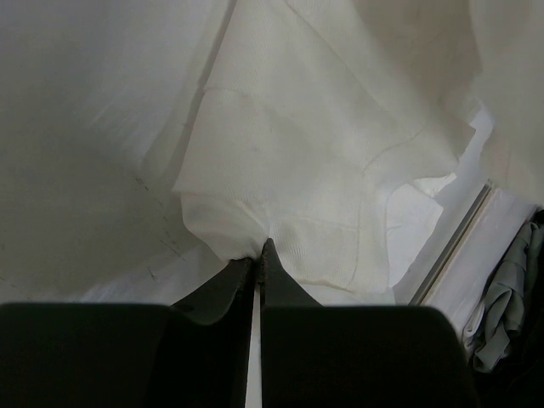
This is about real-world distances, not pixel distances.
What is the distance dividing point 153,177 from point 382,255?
0.594 ft

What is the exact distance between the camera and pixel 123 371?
0.030 m

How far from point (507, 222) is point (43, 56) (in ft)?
1.805

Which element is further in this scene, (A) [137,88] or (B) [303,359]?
(A) [137,88]

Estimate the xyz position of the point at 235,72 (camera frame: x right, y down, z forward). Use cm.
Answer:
(-1.4, -5.2, 13.0)

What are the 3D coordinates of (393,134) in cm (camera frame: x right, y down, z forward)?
(7.6, -4.5, 20.6)

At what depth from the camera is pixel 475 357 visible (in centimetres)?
54.0

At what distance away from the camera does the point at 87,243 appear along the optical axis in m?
0.120

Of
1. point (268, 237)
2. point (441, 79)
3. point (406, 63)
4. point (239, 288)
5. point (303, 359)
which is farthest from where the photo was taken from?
point (441, 79)

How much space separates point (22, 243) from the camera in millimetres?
107

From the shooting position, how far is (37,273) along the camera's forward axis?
11.3 centimetres

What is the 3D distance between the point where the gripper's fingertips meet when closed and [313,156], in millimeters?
56

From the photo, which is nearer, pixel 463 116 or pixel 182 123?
pixel 182 123

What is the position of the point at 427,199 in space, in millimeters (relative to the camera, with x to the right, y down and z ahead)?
(127, -6, 272)

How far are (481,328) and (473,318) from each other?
0.029 meters

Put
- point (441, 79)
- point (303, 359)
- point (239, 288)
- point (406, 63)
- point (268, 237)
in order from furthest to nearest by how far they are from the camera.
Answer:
point (441, 79)
point (406, 63)
point (268, 237)
point (239, 288)
point (303, 359)

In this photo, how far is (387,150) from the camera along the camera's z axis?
8.20 inches

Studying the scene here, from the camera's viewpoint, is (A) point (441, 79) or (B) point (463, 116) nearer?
(A) point (441, 79)

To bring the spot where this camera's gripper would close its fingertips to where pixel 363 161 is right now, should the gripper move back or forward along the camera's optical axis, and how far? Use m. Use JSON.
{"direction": "forward", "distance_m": 0.050}

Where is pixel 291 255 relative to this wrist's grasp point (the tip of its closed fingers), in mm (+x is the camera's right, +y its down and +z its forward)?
(17, 10, 33)

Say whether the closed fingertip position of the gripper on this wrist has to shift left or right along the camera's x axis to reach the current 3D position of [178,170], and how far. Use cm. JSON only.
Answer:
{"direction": "left", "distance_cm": 3.1}

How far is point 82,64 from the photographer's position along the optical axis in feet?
0.331

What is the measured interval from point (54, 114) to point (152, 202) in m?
0.044

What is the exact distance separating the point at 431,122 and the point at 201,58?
16.9cm

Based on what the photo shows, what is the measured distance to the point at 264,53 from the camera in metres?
0.133

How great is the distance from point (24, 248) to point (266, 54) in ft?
0.367

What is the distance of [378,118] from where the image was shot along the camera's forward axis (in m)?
0.194
